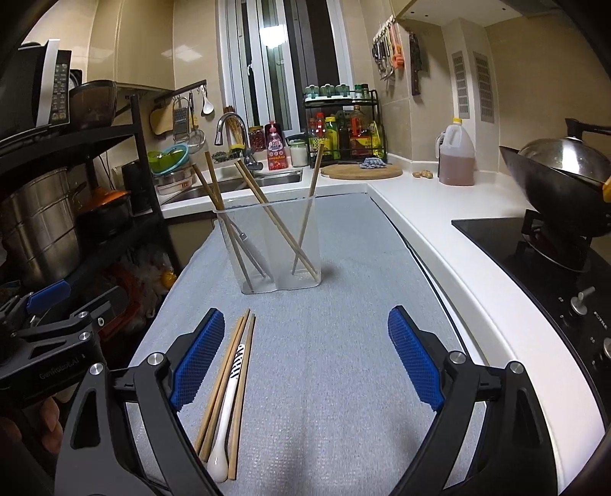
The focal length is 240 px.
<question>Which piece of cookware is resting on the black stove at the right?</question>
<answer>Wok</answer>
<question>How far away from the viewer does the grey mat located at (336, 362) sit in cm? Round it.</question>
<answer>26 centimetres.</answer>
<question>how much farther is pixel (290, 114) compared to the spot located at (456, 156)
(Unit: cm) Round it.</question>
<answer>61 centimetres.</answer>
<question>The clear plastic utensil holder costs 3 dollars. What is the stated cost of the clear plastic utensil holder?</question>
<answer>The stated cost is 3 dollars.</answer>
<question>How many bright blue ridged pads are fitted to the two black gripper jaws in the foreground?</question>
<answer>Two</answer>
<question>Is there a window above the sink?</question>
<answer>Yes, there is.</answer>
